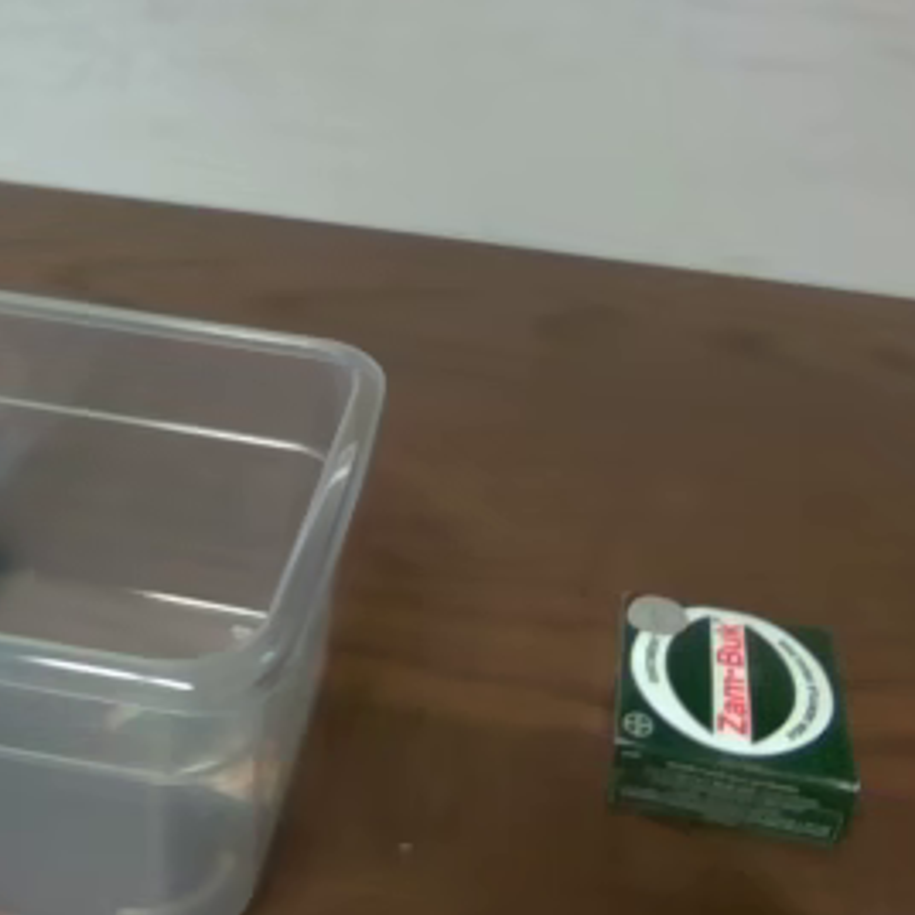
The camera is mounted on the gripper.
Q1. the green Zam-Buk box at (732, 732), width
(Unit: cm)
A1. about 6 centimetres

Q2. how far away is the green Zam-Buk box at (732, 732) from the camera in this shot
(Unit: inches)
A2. about 11 inches

